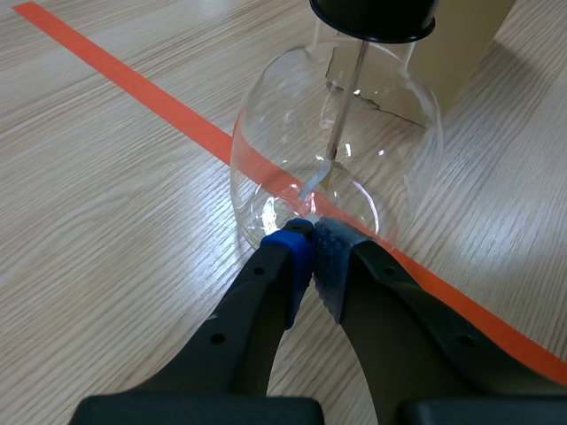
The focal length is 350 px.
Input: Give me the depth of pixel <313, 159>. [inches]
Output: Its depth is about 8.7 in.
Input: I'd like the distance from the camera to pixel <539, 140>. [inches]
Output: Somewhere near 10.3 in.
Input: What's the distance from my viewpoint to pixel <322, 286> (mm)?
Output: Pixel <322, 286> sits about 125 mm away.
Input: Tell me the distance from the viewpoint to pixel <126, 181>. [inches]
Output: 8.2 in, roughly.
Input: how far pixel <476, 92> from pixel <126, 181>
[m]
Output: roughly 0.279 m
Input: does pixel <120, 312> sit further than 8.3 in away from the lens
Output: no
